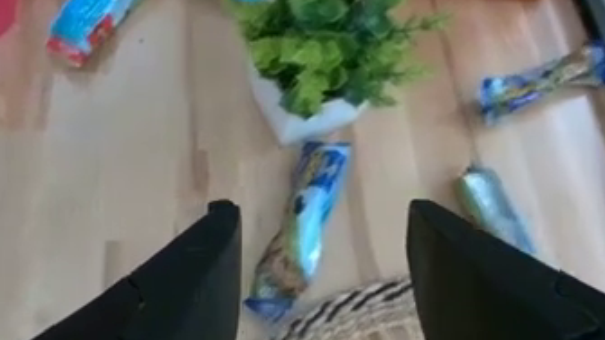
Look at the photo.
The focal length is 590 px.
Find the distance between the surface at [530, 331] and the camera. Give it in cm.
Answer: It's 6.7cm away.
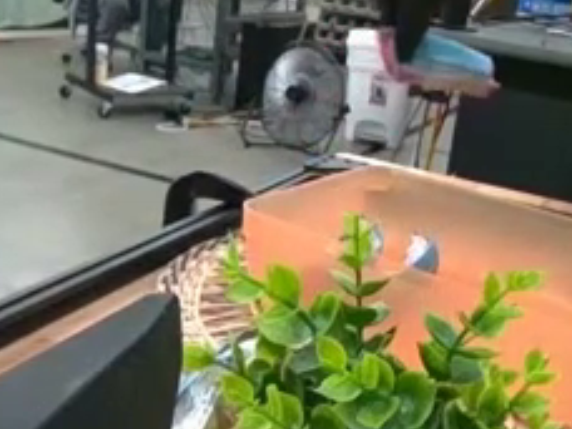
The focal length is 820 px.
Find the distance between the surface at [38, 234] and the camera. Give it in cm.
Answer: It's 260.0cm away.
